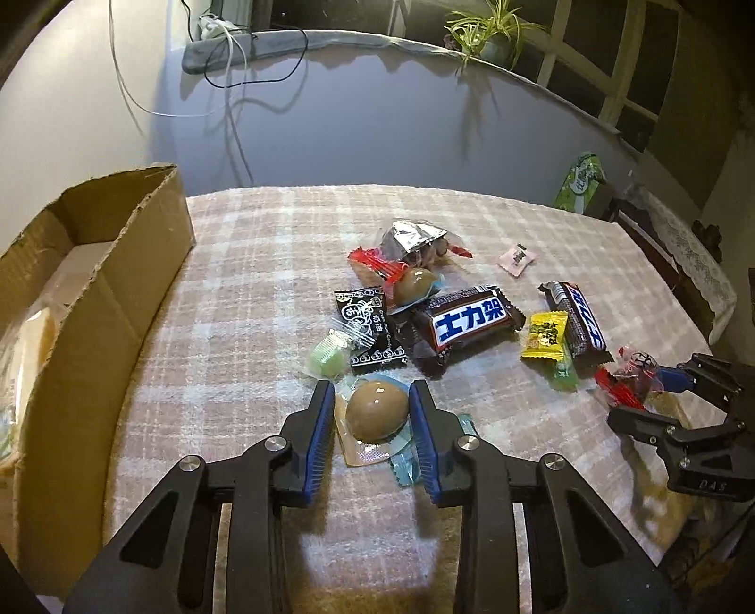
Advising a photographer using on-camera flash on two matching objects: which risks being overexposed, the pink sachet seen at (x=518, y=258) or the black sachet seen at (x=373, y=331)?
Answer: the black sachet
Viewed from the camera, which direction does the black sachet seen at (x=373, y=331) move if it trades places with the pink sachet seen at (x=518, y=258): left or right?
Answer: right
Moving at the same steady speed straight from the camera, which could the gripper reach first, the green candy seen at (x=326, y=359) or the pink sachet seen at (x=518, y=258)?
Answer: the green candy
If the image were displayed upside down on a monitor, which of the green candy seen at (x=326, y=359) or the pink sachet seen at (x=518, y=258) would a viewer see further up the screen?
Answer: the green candy
